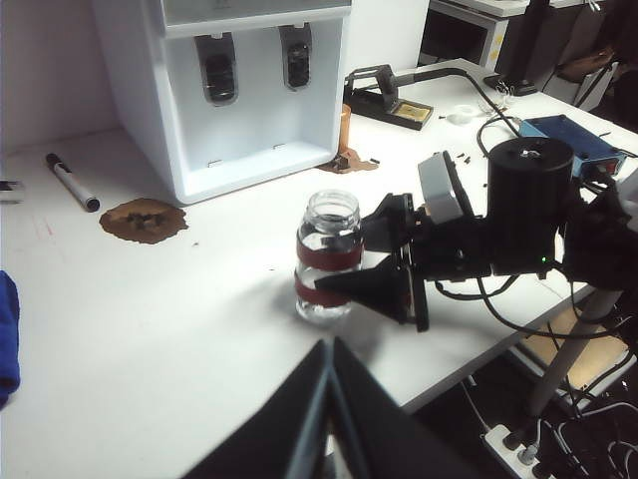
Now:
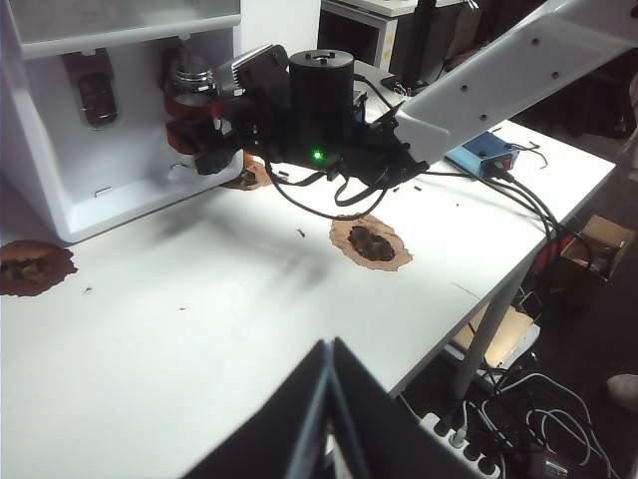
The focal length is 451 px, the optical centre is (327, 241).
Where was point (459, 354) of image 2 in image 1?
[538, 370]
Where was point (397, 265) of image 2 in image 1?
hidden
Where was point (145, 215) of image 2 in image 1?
[249, 186]
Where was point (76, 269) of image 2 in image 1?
[187, 227]
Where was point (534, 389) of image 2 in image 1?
[622, 420]
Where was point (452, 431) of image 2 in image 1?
[522, 447]
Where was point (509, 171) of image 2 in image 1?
[614, 176]
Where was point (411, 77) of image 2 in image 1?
[516, 76]
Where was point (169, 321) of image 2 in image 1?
[260, 279]
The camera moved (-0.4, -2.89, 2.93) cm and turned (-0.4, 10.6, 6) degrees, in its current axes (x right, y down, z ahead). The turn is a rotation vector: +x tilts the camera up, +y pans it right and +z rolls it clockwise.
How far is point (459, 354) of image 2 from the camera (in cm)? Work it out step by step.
Match in image 1: (538, 370)
Lens distortion: small
Without the rotation = (538, 370) rotated by (0.4, -10.6, -6) degrees = (454, 341)
Parallax in y = 341 − 354 = -13 px
Pixels from centre = 341 − 241 = 100 px
Depth = (focal length × move down − pixels from centre × move ahead) ÷ parallax = (451 × (-2.89) − 100 × 2.93) ÷ (-13) = (-1303.39 − 293) ÷ (-13) = -1596.39 ÷ (-13) = 122.8 cm
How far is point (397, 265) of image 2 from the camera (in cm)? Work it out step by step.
Match in image 1: hidden, so can't triangulate
Estimated depth ≈ 54.4 cm
